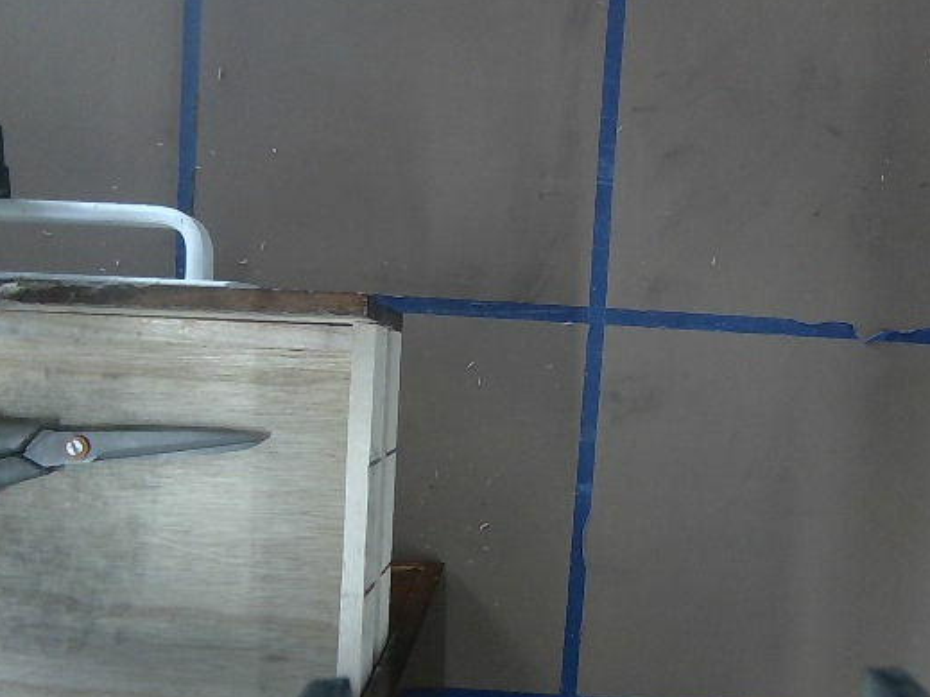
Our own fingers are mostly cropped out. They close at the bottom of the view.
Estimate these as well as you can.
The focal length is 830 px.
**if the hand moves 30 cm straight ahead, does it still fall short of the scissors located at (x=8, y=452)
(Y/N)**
N

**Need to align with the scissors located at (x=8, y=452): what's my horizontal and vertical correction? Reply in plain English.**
25.0 cm to the left and 1.0 cm up in the tool frame.

